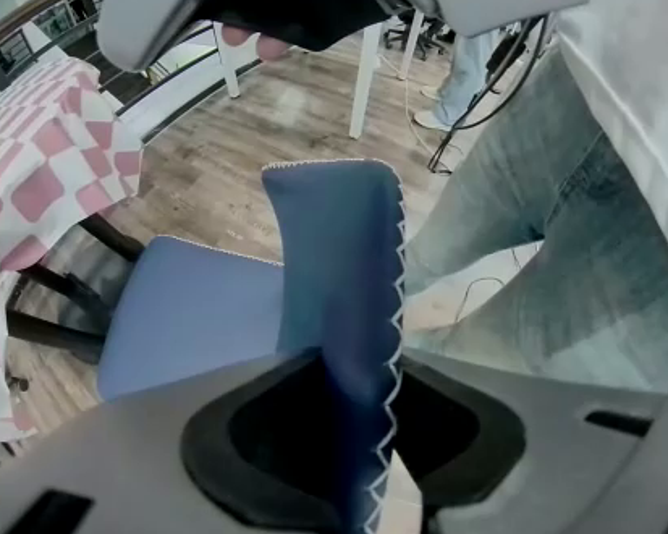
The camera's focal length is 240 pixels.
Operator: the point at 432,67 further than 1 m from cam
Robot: yep
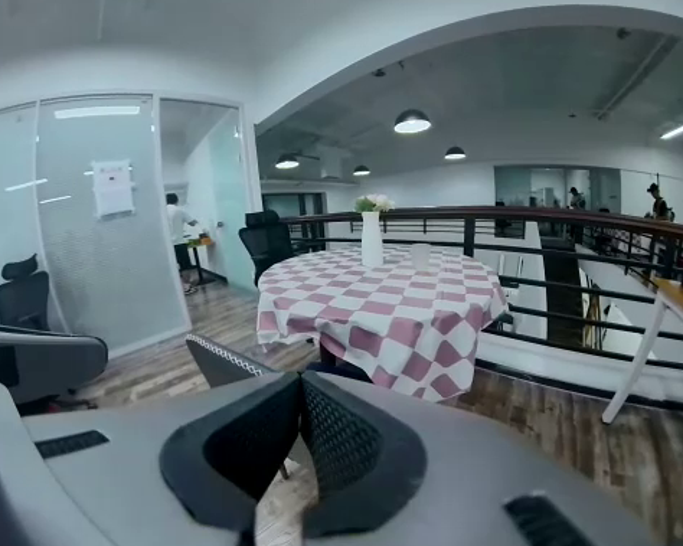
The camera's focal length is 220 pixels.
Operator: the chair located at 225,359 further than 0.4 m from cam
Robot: nope
